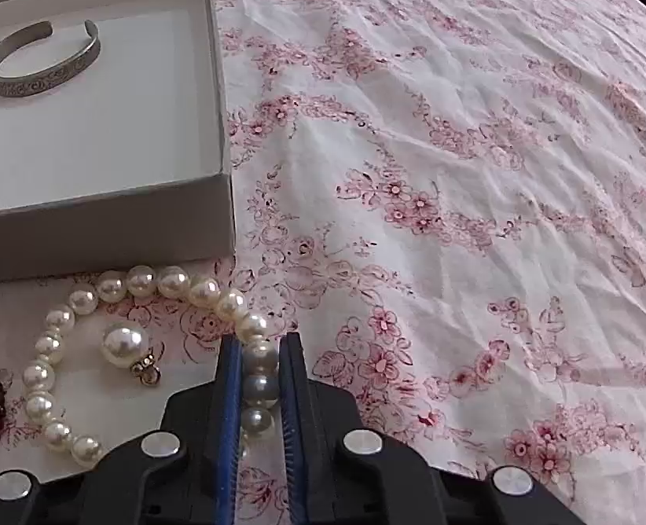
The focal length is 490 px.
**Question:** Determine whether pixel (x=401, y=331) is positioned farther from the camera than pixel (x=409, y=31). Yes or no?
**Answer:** no

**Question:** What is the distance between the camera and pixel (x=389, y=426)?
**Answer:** 4.8 in

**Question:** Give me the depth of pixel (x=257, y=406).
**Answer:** 4.7 in

